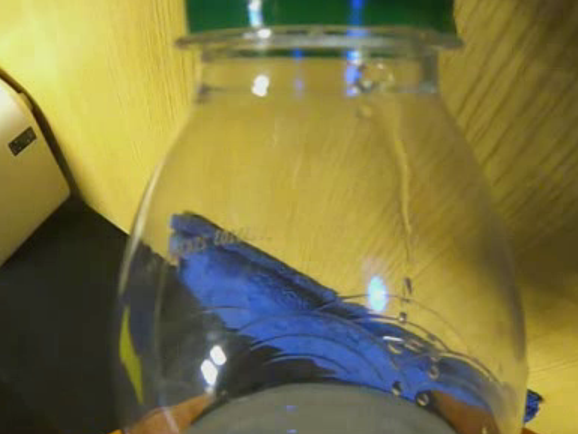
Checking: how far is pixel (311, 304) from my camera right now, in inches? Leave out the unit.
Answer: 2.6
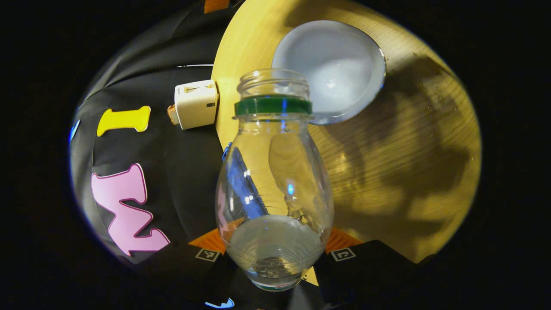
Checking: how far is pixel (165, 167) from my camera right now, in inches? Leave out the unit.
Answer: 13.5
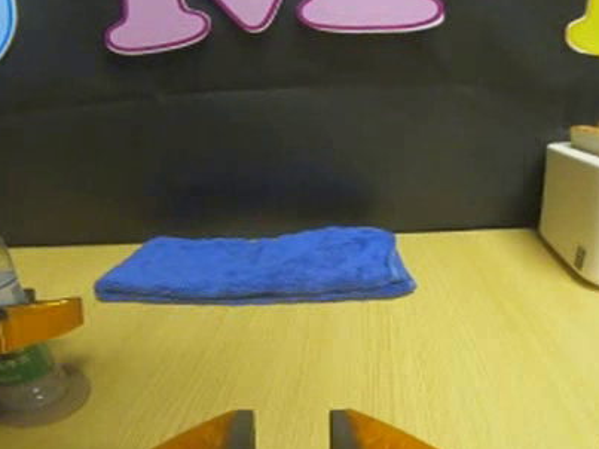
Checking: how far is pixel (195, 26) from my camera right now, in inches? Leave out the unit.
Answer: 19.2
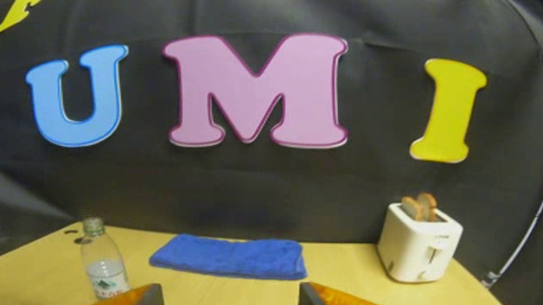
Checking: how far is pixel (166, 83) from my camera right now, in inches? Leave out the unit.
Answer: 22.6
